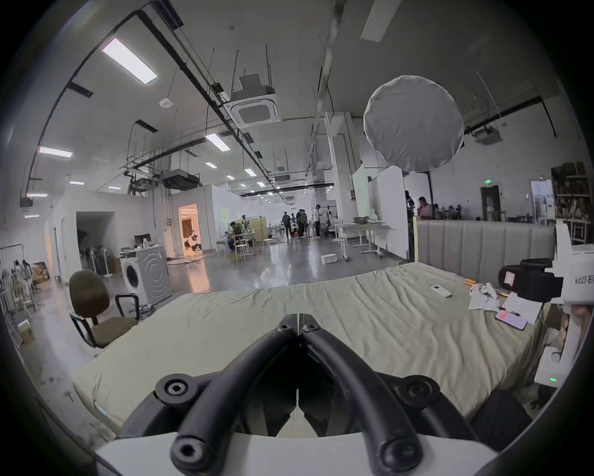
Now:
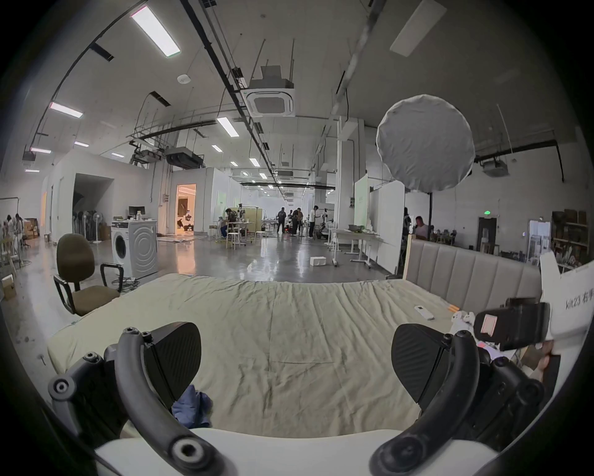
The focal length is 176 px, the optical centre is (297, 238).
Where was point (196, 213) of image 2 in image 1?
[201, 231]
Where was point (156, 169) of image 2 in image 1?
[155, 195]
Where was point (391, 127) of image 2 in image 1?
[376, 113]
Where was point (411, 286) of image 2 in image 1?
[424, 267]
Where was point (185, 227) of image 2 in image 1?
[192, 247]
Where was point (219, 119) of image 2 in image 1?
[208, 136]
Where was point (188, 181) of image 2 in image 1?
[188, 202]
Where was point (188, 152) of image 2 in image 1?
[184, 173]
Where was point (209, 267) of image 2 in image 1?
[223, 282]
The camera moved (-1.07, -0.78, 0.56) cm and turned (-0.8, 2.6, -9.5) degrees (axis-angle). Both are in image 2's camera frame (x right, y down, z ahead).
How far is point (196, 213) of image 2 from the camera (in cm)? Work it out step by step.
Match in image 1: (201, 231)
Lens distortion: too large to triangulate
Depth ≈ 669.3 cm
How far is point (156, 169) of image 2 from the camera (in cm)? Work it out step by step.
Match in image 1: (155, 195)
Lens distortion: too large to triangulate
Depth ≈ 566.1 cm
